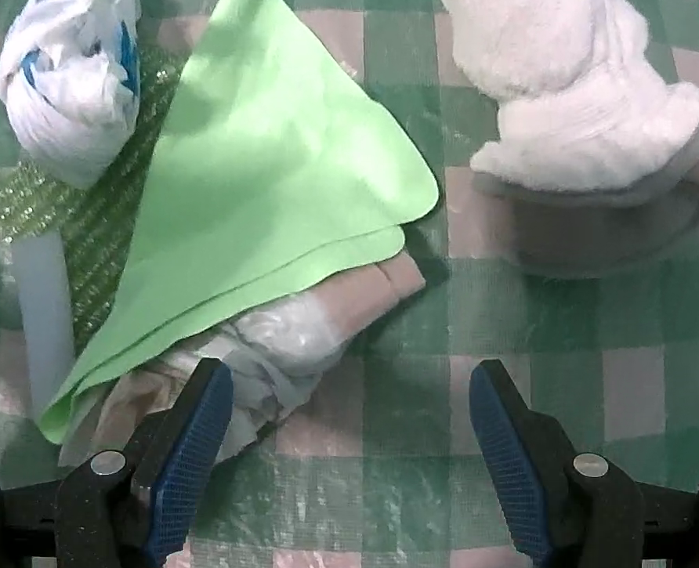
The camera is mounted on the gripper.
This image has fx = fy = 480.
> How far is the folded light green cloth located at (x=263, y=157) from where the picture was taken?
6.6 inches
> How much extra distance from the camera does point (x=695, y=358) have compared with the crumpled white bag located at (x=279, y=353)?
1.2 inches
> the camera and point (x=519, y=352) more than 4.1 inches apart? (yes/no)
Yes
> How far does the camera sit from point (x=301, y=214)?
6.3 inches
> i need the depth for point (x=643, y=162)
4.7 inches
